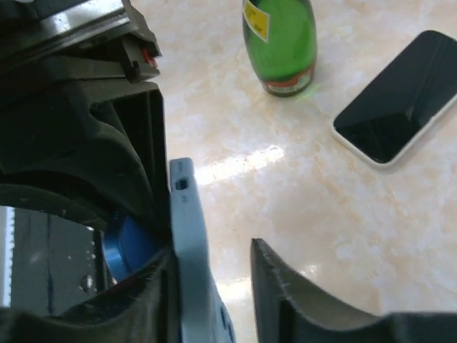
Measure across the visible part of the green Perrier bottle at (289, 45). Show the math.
Real size ≈ 6.8 cm
Endpoints: (246, 45), (317, 45)
Size in the image = 317 - 246 = 71 px
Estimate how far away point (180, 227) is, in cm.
12.3
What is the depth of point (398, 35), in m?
0.359
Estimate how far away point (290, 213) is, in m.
0.338
